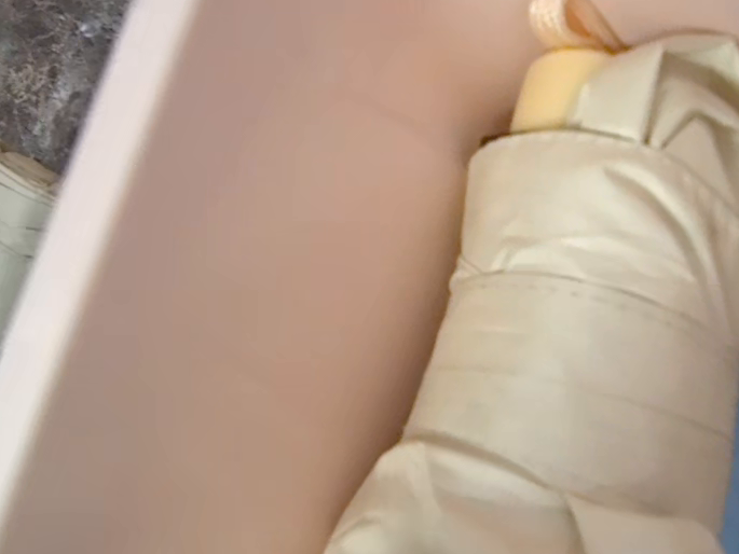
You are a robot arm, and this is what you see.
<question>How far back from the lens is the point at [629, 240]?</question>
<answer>~11.3 cm</answer>
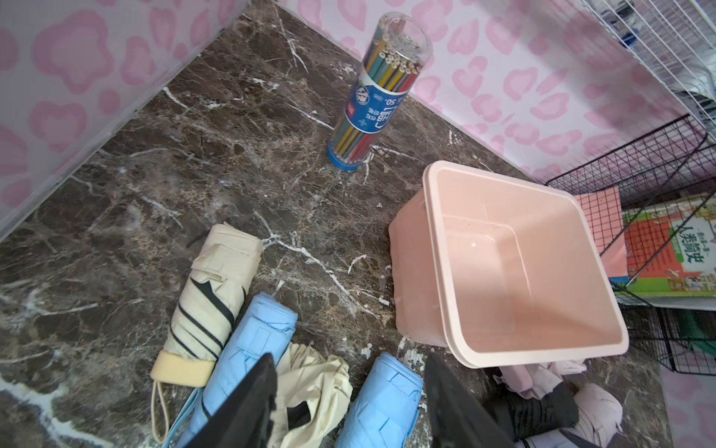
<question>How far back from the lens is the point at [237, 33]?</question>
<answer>~45.0 cm</answer>
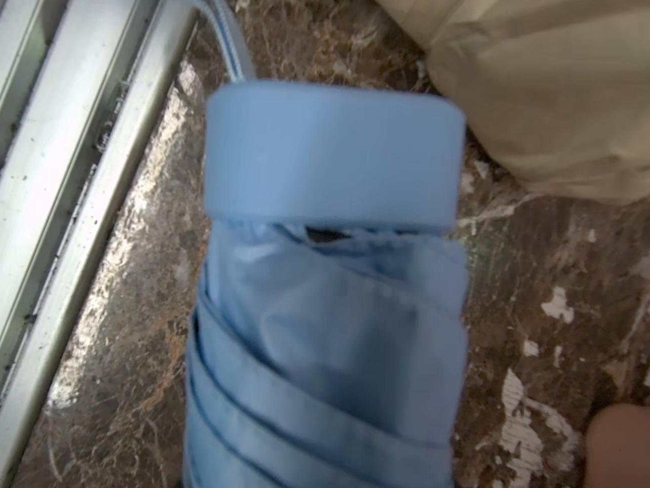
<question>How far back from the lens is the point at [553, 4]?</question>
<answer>~10.1 cm</answer>
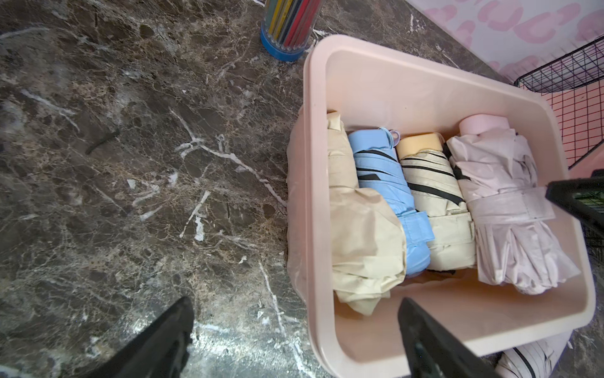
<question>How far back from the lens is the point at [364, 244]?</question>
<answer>~16.4 cm</answer>
